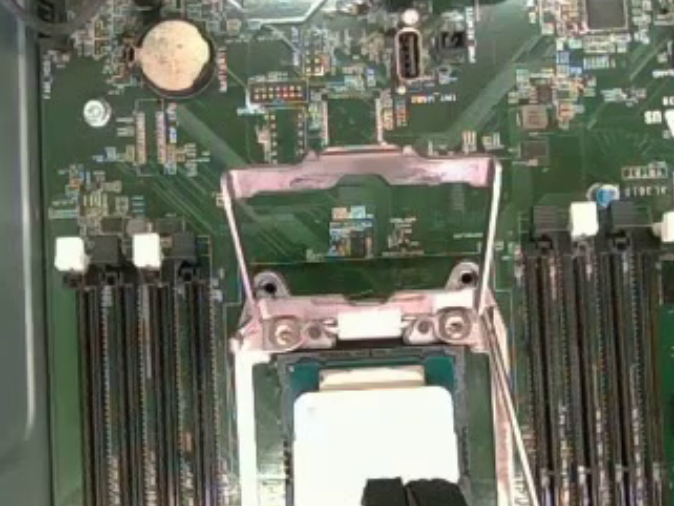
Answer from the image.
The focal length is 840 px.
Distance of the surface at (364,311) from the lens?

around 22.9cm

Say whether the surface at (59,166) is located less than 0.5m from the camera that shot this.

yep

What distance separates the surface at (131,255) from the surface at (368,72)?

around 8.3cm

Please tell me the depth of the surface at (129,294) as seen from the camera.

around 23.2cm

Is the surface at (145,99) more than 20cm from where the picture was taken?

yep

